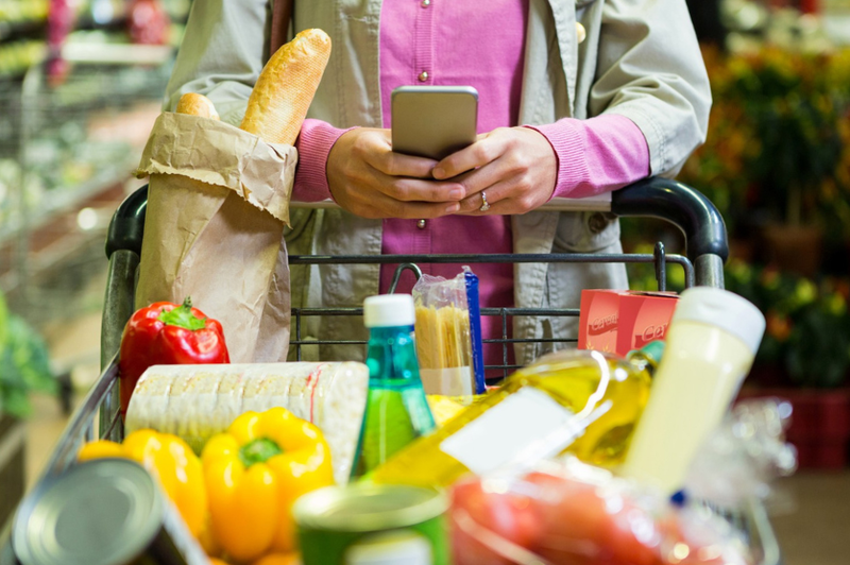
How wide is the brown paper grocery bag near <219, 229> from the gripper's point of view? Approximately 0.5 feet.
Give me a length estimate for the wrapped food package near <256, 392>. Approximately 0.7 feet.
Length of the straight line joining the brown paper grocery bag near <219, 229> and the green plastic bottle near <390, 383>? Approximately 1.1 feet.
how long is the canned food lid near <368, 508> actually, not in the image Approximately 0.4 feet.
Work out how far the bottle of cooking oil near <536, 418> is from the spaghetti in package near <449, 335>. Approximately 1.0 feet.
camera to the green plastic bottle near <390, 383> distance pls Approximately 4.2 feet.
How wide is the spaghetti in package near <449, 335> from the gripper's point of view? Approximately 0.2 feet.
